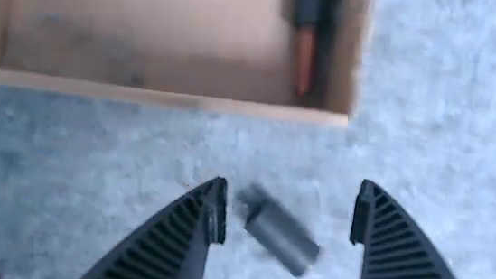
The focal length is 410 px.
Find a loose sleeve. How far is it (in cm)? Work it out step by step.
Location: (278, 233)
Opposite edges: (238, 192), (312, 263)
Span in the image = sqrt((312 - 238)^2 + (263 - 192)^2) = 103 px
Real span: about 4.6 cm
Distance = focal length * real span / span in the image = 410 * 4.6 / 103 = 18.3 cm
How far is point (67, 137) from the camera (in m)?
0.19
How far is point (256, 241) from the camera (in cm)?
19.1
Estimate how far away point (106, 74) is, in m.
0.19
